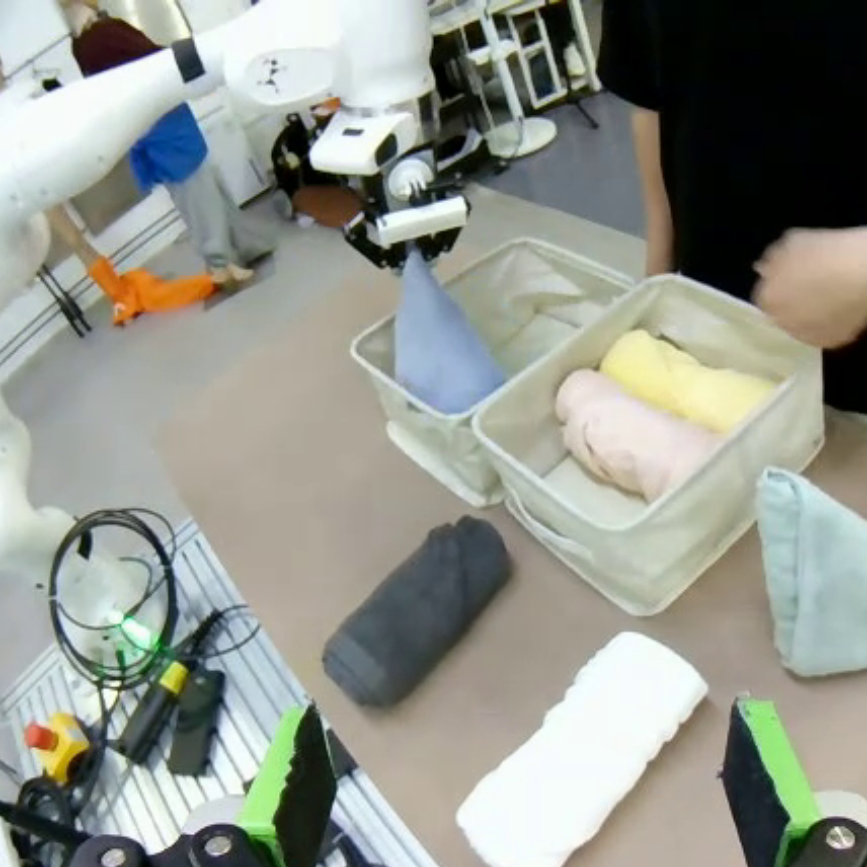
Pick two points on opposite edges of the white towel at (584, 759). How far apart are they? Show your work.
Real size ≈ 8.3 cm
Opposite edges: (543, 723), (623, 795)
Size in the image = √((623 - 543)² + (795 - 723)²) = 108 px
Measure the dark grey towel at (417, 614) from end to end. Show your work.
Real size ≈ 20.4 cm
Opposite edges: (345, 689), (497, 534)
Size in the image = √((497 - 345)² + (689 - 534)²) = 217 px
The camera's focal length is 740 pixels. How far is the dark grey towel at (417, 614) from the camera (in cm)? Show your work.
Depth = focal length × real size / size in the image = 740 × 20.4 / 217 = 69.6 cm
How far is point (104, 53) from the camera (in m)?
2.259
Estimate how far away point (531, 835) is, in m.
0.504
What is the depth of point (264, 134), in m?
3.615
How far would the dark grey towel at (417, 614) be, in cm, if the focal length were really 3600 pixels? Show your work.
Depth = focal length × real size / size in the image = 3600 × 20.4 / 217 = 338.4 cm
